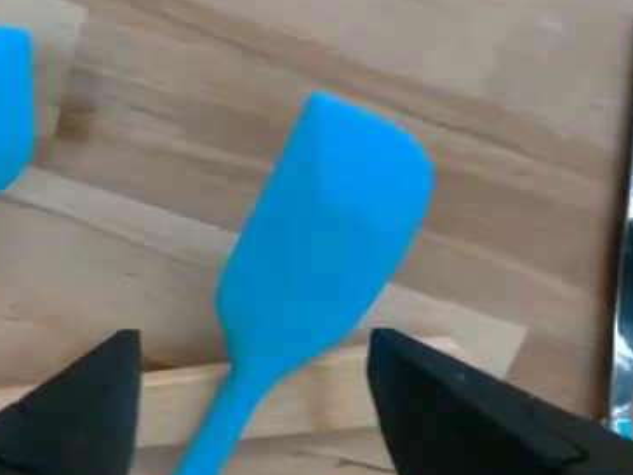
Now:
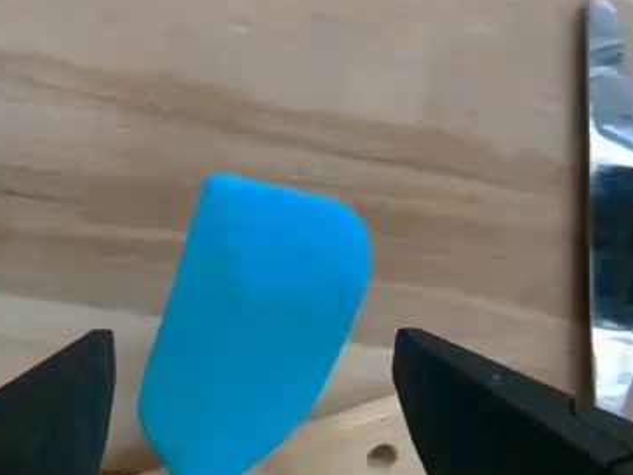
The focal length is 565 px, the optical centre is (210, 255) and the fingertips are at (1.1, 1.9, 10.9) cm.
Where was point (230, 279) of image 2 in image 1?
[311, 187]
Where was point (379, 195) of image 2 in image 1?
[442, 157]
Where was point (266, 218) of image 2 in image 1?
[350, 140]
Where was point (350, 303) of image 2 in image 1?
[406, 232]
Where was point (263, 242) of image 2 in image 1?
[344, 160]
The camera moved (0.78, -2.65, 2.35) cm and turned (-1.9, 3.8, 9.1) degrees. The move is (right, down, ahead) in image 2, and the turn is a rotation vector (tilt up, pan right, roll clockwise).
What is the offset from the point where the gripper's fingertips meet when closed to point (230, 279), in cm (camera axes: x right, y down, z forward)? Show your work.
Match in image 1: (311, 187)
Lens distortion: small
Without the rotation = (311, 187) rotated by (1.9, -3.8, -9.1) degrees = (260, 157)
Disparity in y = 157 − 279 = -122 px
Pixels from centre = 157 − 255 = -98 px
Depth = (focal length × move down − pixels from centre × move ahead) / disparity = (565 × (-2.65) − (-98) × 2.35) / (-122) = (-1497.25 − (-230.3)) / (-122) = -1266.95 / (-122) = 10.4 cm
Right of the camera = (x − centre x) × depth / focal length = (230 − 210) × 10.4 / 565 = 0.4 cm
Down from the camera = (y − centre y) × depth / focal length = (279 − 255) × 10.4 / 565 = 0.4 cm
From the fingertips = (right, down, depth) − fingertips = (0.4, 0.4, 10.4) − (1.1, 1.9, 10.9) = (-0.7, -1.5, -0.5) cm
Between the fingers? maybe
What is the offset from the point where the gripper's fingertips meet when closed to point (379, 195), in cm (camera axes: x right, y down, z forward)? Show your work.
Match in image 1: (442, 157)
Lens distortion: small
Without the rotation = (442, 157) rotated by (1.9, -3.8, -9.1) degrees = (382, 108)
Disparity in y = 108 − 195 = -87 px
Pixels from centre = 108 − 255 = -147 px
Depth = (focal length × move down − pixels from centre × move ahead) / disparity = (565 × (-2.65) − (-147) × 2.35) / (-87) = (-1497.25 − (-345.45)) / (-87) = -1151.8 / (-87) = 13.2 cm
Right of the camera = (x − centre x) × depth / focal length = (379 − 210) × 13.2 / 565 = 3.9 cm
Down from the camera = (y − centre y) × depth / focal length = (195 − 255) × 13.2 / 565 = -1.4 cm
From the fingertips = (right, down, depth) − fingertips = (3.9, -1.4, 13.2) − (1.1, 1.9, 10.9) = (2.8, -3.3, 2.3) cm
Between the fingers? no
